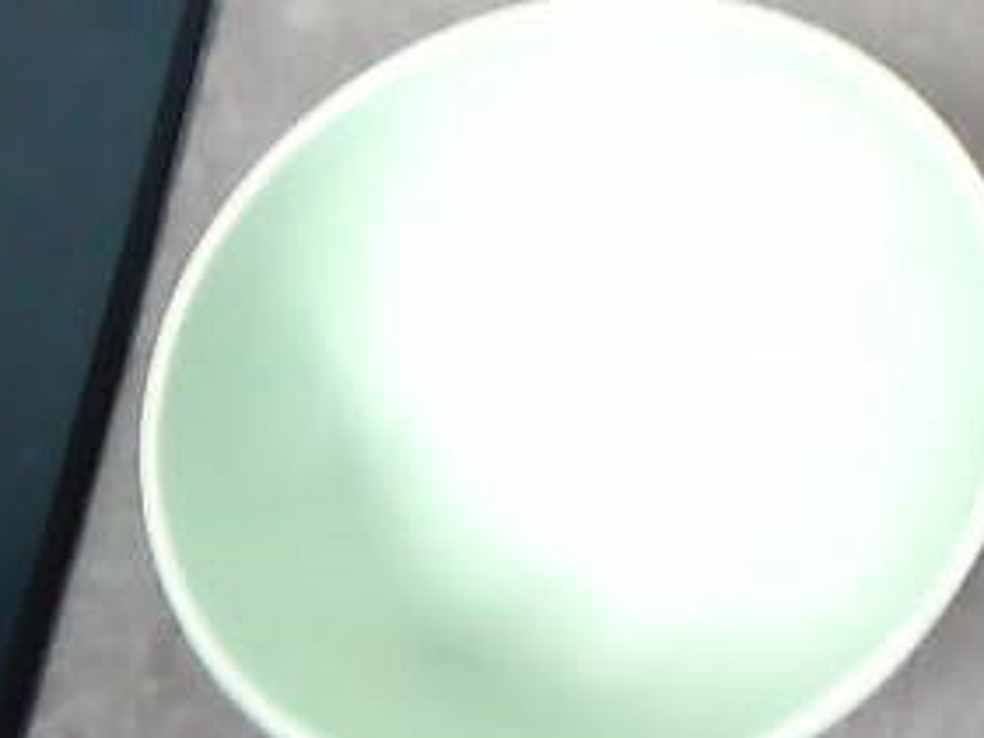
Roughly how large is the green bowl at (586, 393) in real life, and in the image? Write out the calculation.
True size ≈ 13.6 cm
Opposite edges: (265, 725), (904, 87)
Apparent size = √((904 - 265)² + (725 - 87)²) = 903 px
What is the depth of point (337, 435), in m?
0.290
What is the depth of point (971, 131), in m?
0.308
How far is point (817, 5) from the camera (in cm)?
32.6
